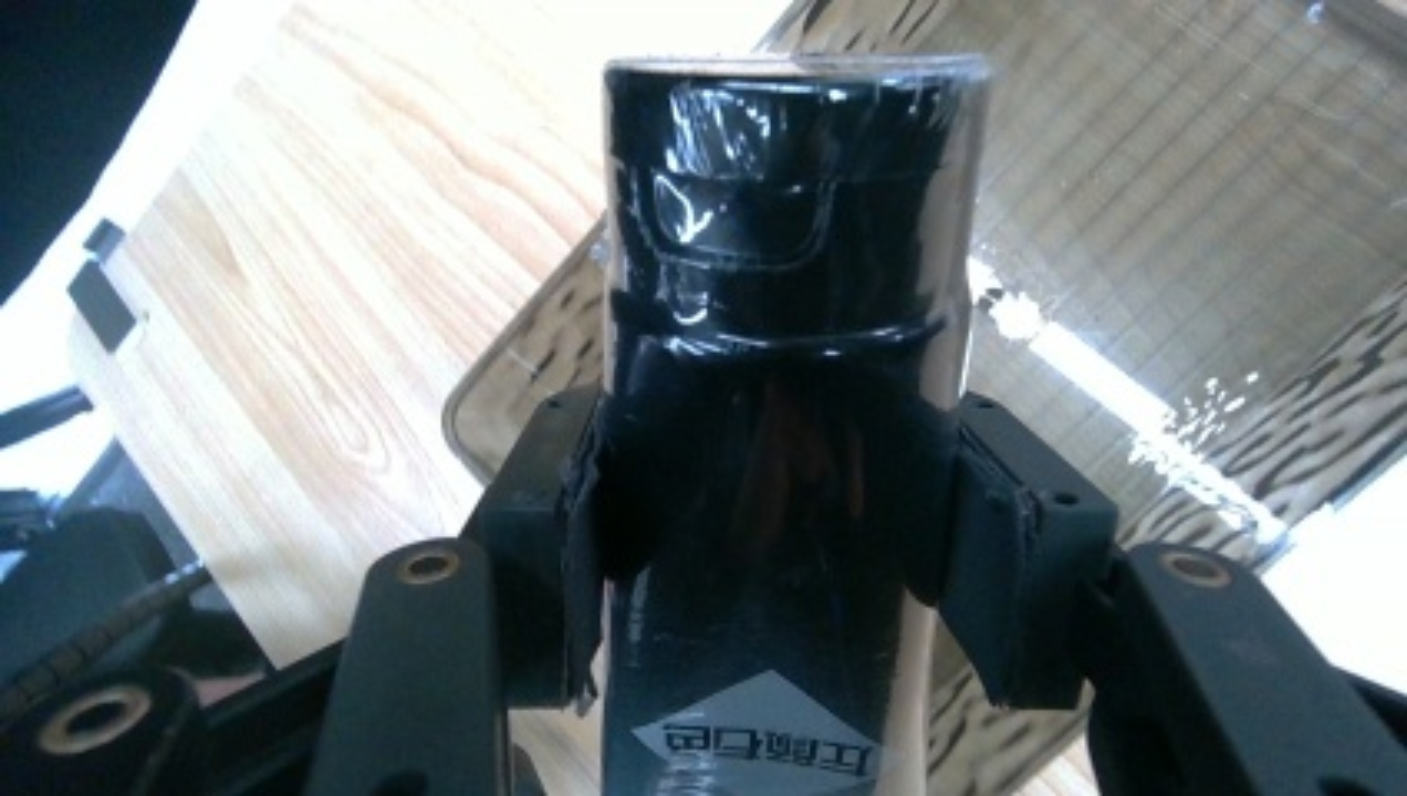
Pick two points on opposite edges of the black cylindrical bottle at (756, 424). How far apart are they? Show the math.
Actual size ≈ 4.0 cm
Endpoints: (599, 419), (954, 432)
Size in the image = √((954 − 599)² + (432 − 419)²) = 355 px
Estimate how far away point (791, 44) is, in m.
0.243
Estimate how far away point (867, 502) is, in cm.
7.6
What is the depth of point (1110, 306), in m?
0.214
